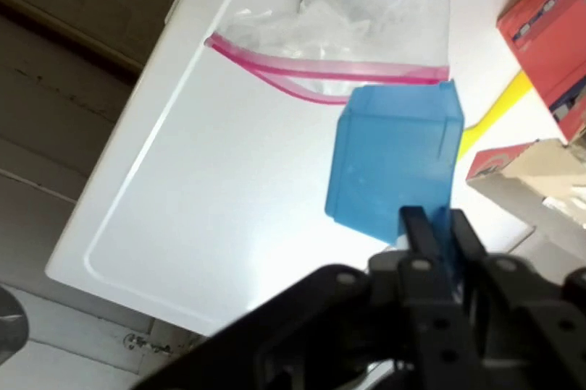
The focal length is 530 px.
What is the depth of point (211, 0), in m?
0.506
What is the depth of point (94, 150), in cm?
127.1
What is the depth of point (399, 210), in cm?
16.7
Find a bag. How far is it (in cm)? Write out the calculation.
Position in the image: (362, 35)
Edge pixels: (236, 14), (448, 14)
Apparent size = 448 − 236 = 212 px
Physical size ≈ 20.6 cm
Depth = focal length × physical size ÷ apparent size = 530 × 20.6 ÷ 212 = 51.5 cm
